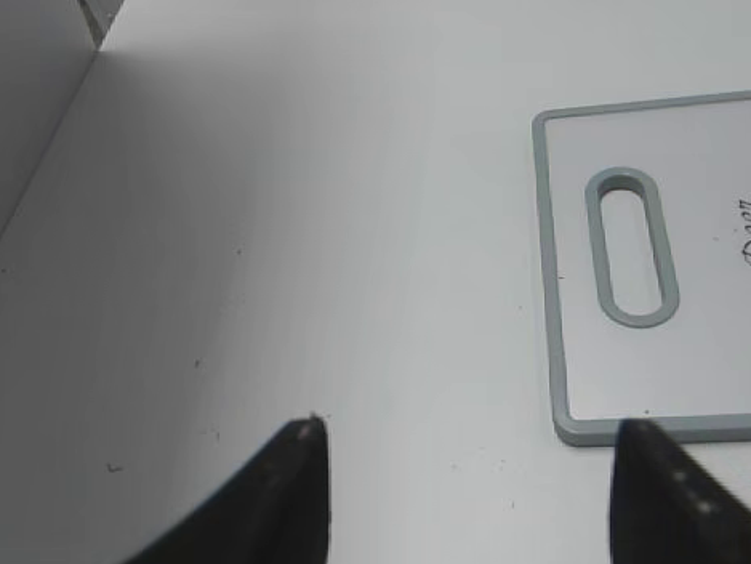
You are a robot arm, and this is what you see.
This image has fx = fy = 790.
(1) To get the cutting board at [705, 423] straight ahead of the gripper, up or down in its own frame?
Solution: down
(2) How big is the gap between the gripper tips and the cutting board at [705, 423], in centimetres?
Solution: 25.7 cm
